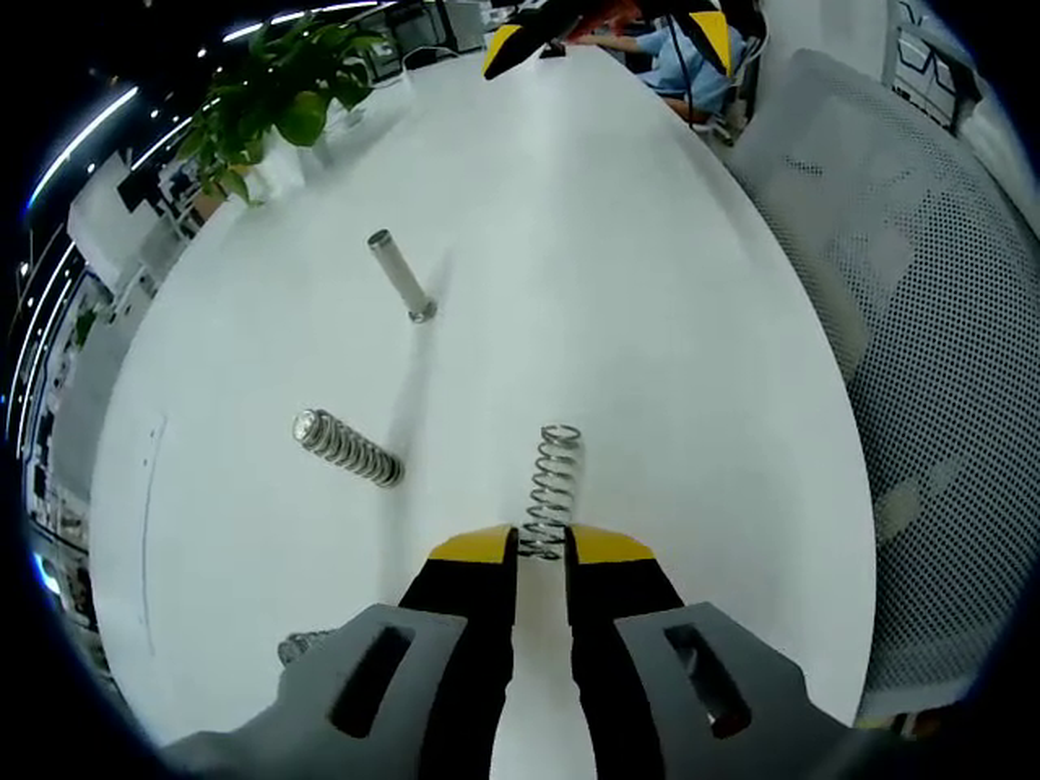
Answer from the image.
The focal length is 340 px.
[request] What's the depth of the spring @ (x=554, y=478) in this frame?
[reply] ~135 mm
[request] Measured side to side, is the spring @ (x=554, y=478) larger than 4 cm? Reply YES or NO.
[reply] NO
